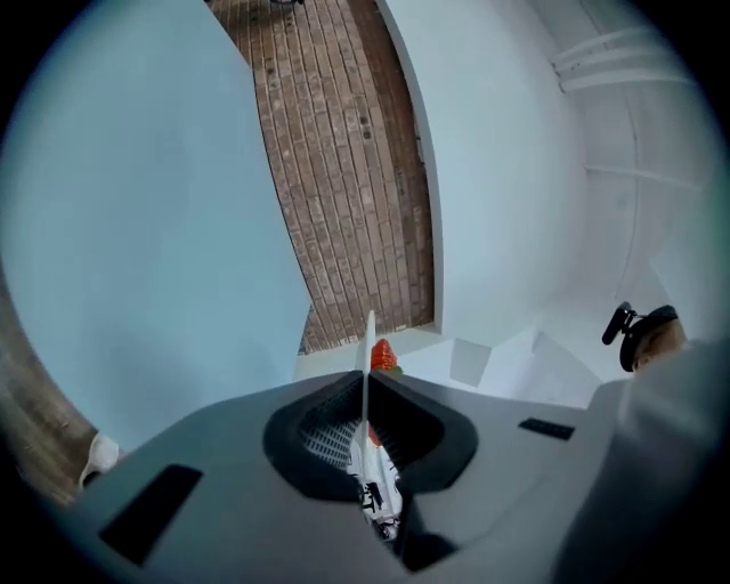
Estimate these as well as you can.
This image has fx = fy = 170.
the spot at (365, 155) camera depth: 23.5 inches.
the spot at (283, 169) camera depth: 22.3 inches.
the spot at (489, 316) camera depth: 36.6 inches.
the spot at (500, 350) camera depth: 30.8 inches.
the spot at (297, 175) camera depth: 23.1 inches.
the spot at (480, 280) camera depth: 31.3 inches.
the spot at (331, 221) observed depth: 27.4 inches.
